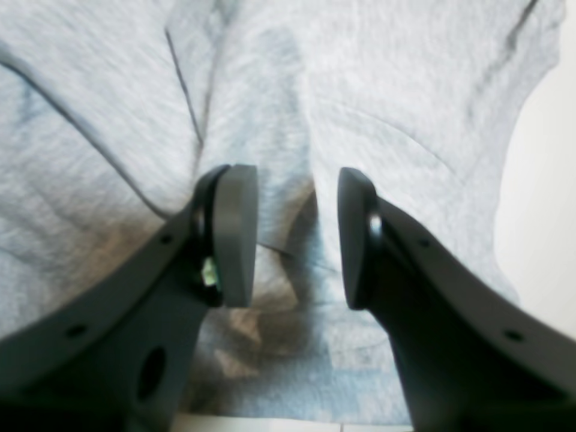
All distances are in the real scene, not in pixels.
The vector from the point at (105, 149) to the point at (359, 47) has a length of 5.3 inches.
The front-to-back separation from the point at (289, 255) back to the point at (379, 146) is 1.0 inches.
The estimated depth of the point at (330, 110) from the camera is 6.5 inches.
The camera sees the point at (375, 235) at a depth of 3.3 inches.
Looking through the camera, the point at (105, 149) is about 5.7 inches away.
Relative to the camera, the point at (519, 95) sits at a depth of 7.7 inches.
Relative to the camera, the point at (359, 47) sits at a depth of 6.7 inches.
